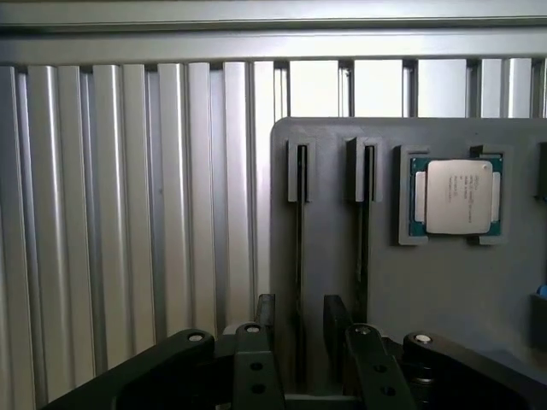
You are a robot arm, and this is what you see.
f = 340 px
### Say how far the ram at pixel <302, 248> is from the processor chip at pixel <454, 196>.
0.091 m.

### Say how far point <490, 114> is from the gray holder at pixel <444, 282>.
0.108 m.

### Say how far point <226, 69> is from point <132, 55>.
0.059 m.

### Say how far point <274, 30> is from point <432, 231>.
0.153 m.

